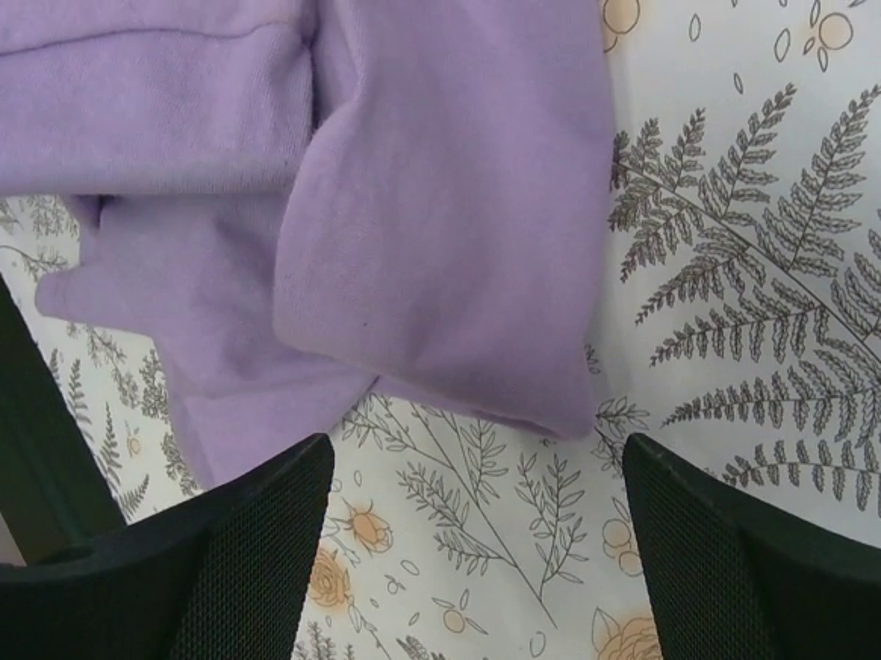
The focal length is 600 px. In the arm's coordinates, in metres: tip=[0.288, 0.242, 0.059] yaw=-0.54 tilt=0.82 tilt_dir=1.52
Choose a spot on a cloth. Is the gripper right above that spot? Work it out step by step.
Cloth: at (288, 253)
Where the gripper would land: (509, 428)
Error right in the image ≈ -0.033 m
Error up in the image ≈ 0.048 m
Image right, in the arm's axes = (cos(yaw), sin(yaw)) = (cos(-0.54), sin(-0.54)) = (0.858, -0.514)
Image up, in the arm's axes = (-sin(yaw), cos(yaw)) = (0.514, 0.858)
Move = error right × image right + error up × image up = -0.033 × (0.858, -0.514) + 0.048 × (0.514, 0.858) = (-0.004, 0.058) m
New position = tip + move = (0.288, 0.242) + (-0.004, 0.058) = (0.284, 0.300) m
Length of the move = √((-0.004)² + 0.058²) = 0.058 m
Lined up (within 0.02 m)? 0.058 ≥ 0.02, so no
